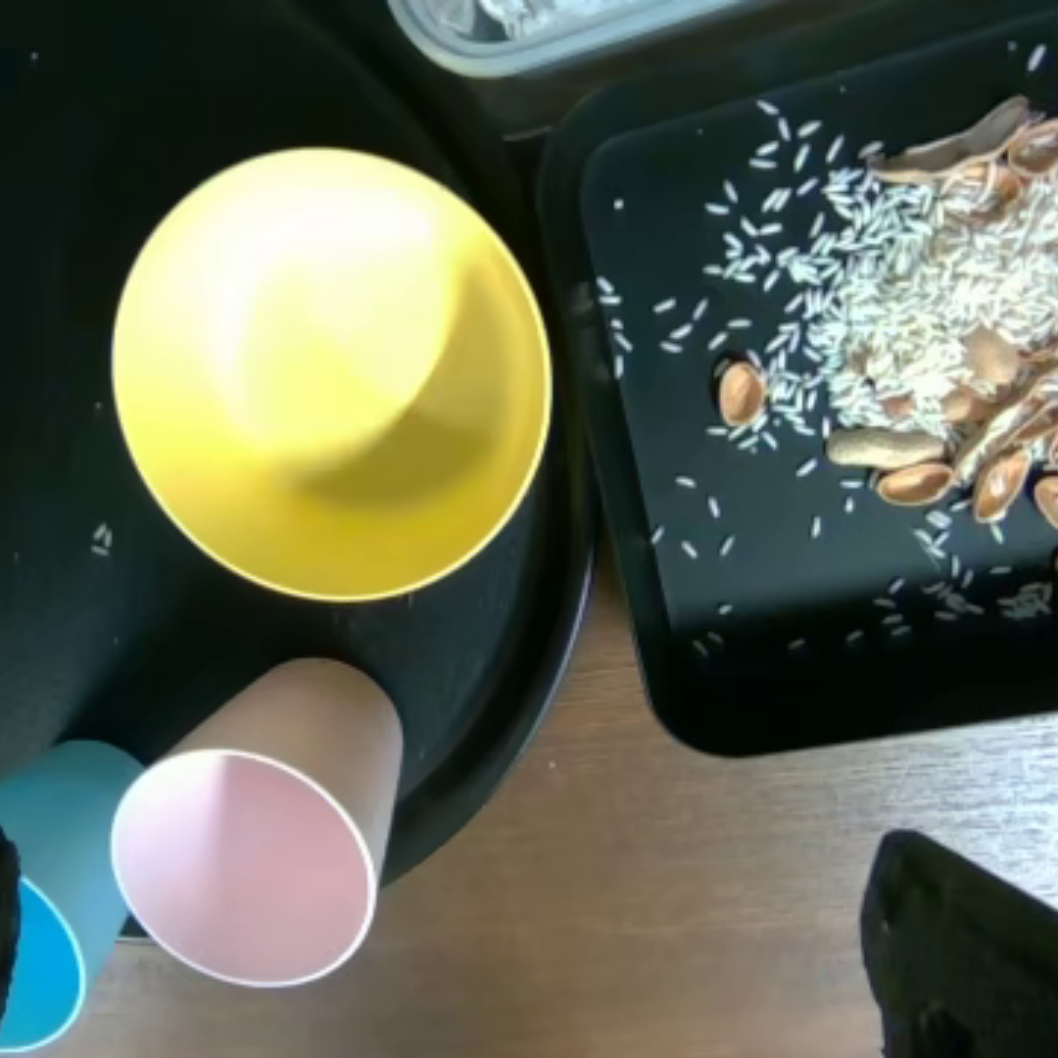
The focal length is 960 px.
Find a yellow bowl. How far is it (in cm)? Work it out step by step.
Location: (330, 354)
Edge pixels: (332, 151), (332, 601)
Size in pixels = 601 - 151 = 450 px
Physical size: about 12.8 cm
Distance = focal length * physical size / size in pixels = 960 * 12.8 / 450 = 27.3 cm
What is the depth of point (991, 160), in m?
0.252
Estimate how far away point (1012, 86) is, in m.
0.248
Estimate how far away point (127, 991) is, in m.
0.402
